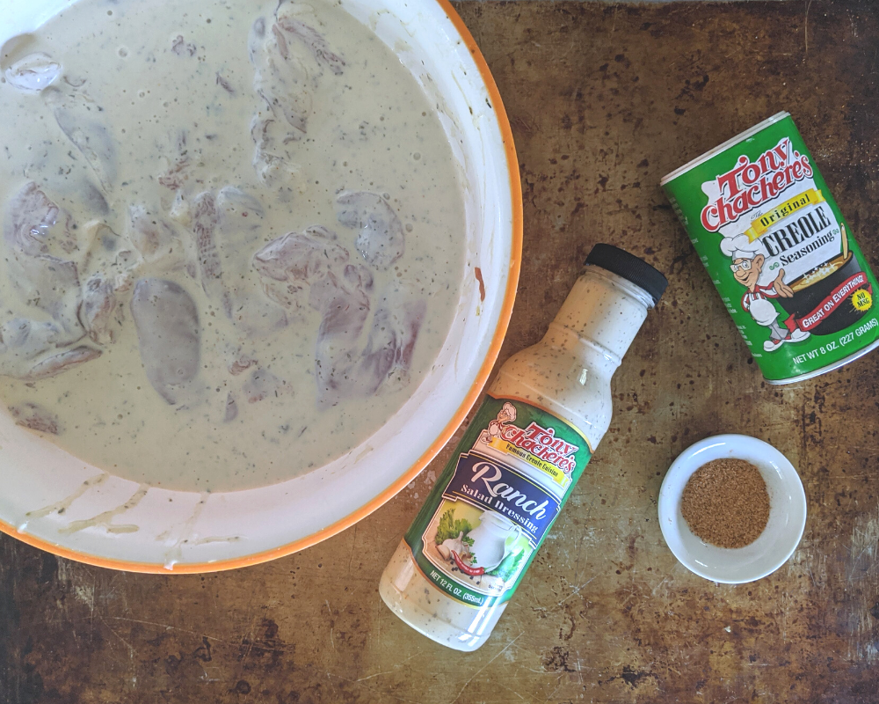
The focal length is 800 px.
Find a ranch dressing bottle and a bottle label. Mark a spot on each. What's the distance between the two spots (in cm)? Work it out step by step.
Ranch dressing bottle: pixel (519, 459), depth ≈ 36.7 cm
Bottle label: pixel (497, 501), depth ≈ 36.8 cm
Difference in the image plane ≈ 2.2 cm
Depth difference = 36.8 − 36.7 = 0.1 cm
Distance = √(difference in the image plane² + depth difference²) = √(2.2² + 0.1²) = 2.2 cm
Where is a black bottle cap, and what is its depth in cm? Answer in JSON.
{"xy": [628, 268], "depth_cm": 37.0}
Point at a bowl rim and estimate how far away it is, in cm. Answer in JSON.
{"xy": [692, 466], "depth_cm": 41.6}
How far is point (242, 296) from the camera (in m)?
0.370
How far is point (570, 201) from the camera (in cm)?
41.4
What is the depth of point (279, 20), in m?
0.368
